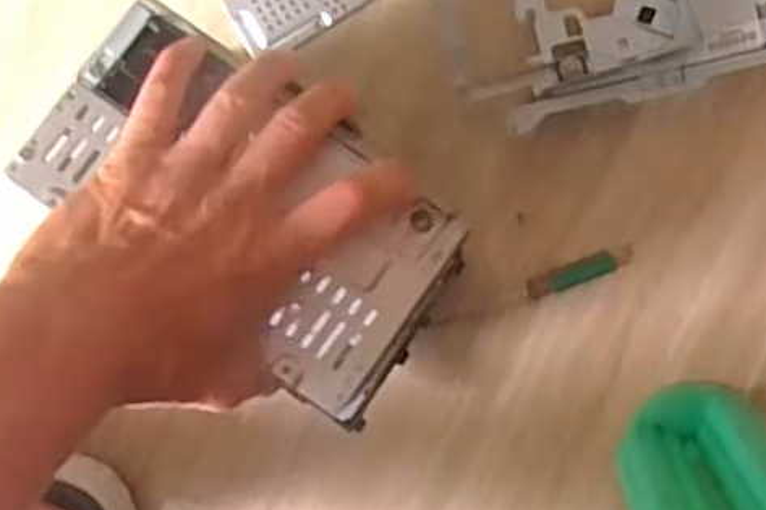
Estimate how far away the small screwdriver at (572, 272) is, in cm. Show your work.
Edge pixels: (525, 292), (633, 251)
Actual size parallel to the image plane ≈ 6.7 cm
Apparent size = √((633 - 525)² + (292 - 251)²) = 116 px
Focal length ≈ 1020 px
Depth = focal length · actual size / apparent size = 1020 · 6.7 / 116 = 58.9 cm
